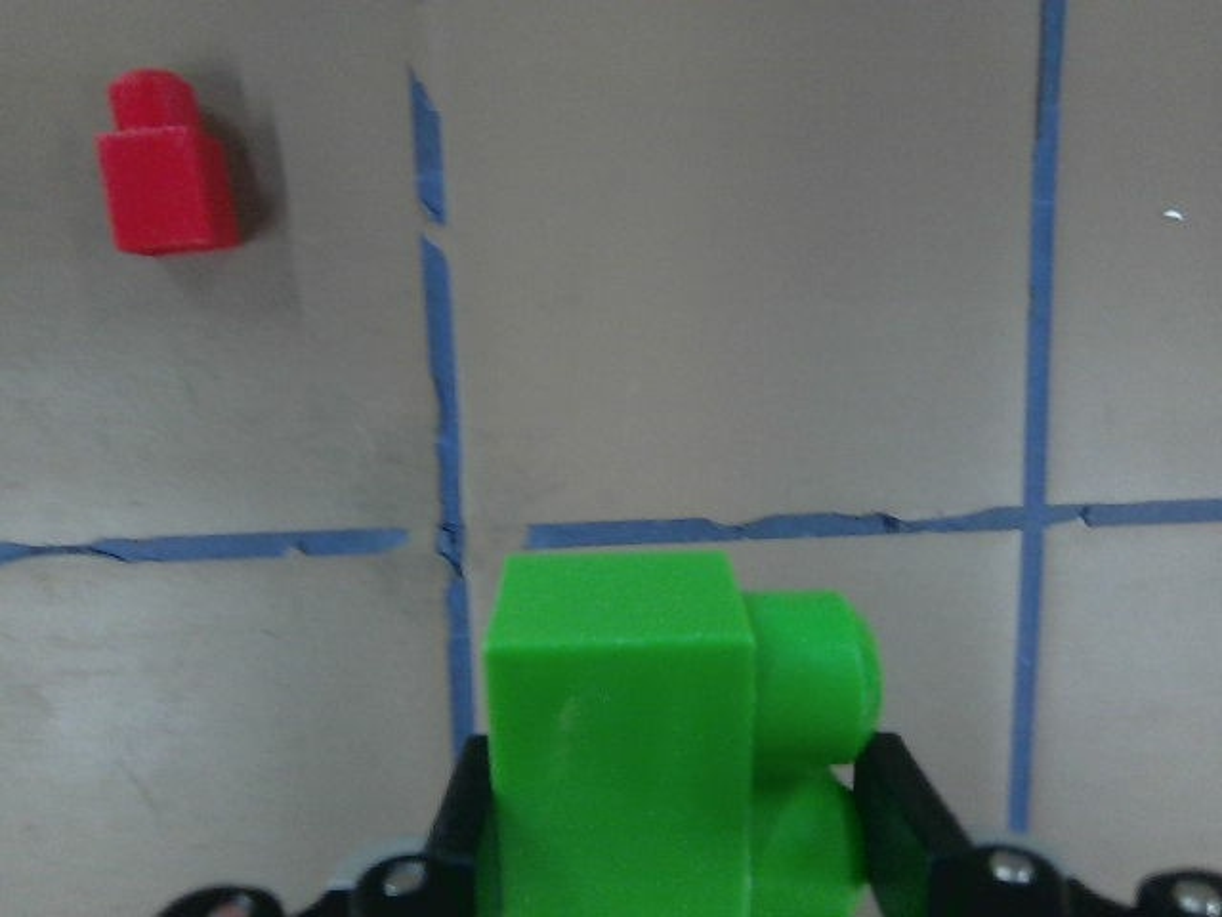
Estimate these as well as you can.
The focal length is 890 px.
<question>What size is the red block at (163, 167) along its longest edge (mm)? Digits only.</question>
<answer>59</answer>
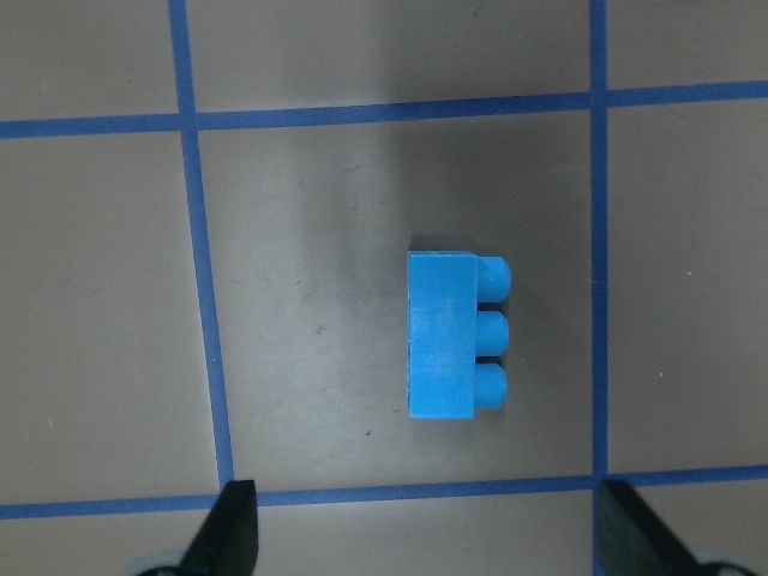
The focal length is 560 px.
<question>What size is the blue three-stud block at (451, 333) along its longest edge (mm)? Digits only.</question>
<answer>95</answer>
